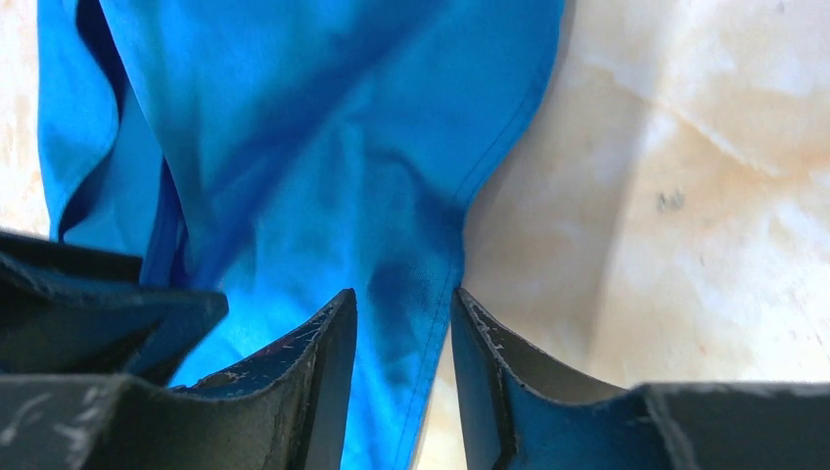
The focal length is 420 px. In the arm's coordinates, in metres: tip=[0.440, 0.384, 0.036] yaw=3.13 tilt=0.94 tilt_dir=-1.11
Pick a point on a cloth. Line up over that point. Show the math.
Cloth: at (278, 136)
Going straight down, the gripper lands at: (414, 292)
Gap right in the image: about -0.057 m
Gap up in the image: about 0.059 m
Image right, in the arm's axes = (cos(yaw), sin(yaw)) = (cos(3.13), sin(3.13)) = (-1.000, 0.012)
Image up, in the arm's axes = (-sin(yaw), cos(yaw)) = (-0.012, -1.000)
Move = gap right * image right + gap up * image up = -0.057 * (-1.000, 0.012) + 0.059 * (-0.012, -1.000) = (0.056, -0.060) m
New position = tip + move = (0.440, 0.384) + (0.056, -0.060) = (0.496, 0.324) m
Length of the move = sqrt(0.056^2 + (-0.060)^2) = 0.082 m
Lined up before the move (within 0.02 m)? 0.082 >= 0.02, so no
